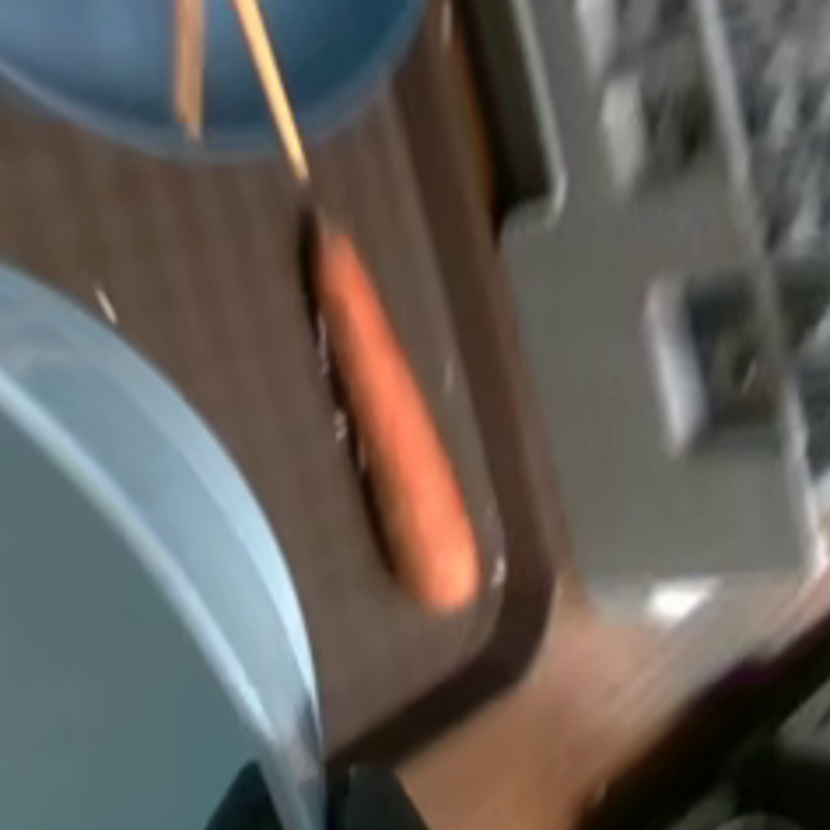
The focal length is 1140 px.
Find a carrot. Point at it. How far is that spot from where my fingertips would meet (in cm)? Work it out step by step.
Where the fingertips would meet: pixel (292, 821), depth ≈ 9.5 cm
Carrot: pixel (415, 481), depth ≈ 36.8 cm
Ahead = object depth − fingertip depth = 36.8 − 9.5 = 27.3 cm
Right of the fingertips ≈ 3.7 cm
Down from the fingertips ≈ -1.4 cm
Straight-line distance = √(ahead² + right² + down²) = √(27.3² + 3.7² + (-1.4)²) = 27.6 cm
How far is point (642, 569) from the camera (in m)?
0.43
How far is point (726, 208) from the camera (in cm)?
37.1
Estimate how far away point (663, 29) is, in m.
0.37
